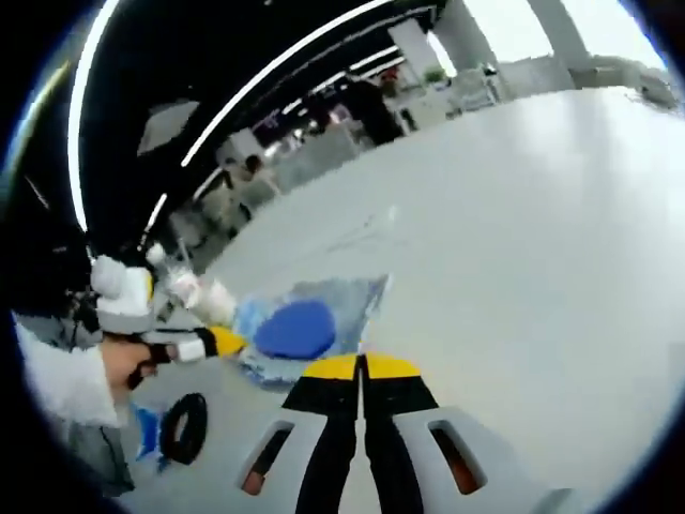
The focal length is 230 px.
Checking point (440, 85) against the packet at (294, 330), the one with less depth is the packet at (294, 330).
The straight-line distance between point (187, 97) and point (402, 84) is 14 ft.
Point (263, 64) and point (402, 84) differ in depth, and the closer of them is point (263, 64).
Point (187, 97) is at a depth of 7 ft.
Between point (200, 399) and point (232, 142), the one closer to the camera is point (200, 399).
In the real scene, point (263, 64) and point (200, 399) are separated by 14 ft, point to point.
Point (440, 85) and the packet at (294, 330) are 11 ft apart.
